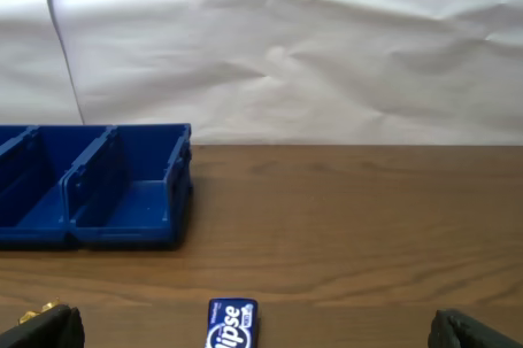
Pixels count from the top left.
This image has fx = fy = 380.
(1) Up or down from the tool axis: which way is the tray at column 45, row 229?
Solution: Shift down.
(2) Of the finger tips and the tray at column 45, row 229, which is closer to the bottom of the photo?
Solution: The finger tips are closer to the bottom edge than the tray at column 45, row 229.
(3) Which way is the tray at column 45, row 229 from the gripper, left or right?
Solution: Left, that's it.
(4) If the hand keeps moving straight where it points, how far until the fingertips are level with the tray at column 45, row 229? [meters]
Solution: Approximately 0.227 meters.
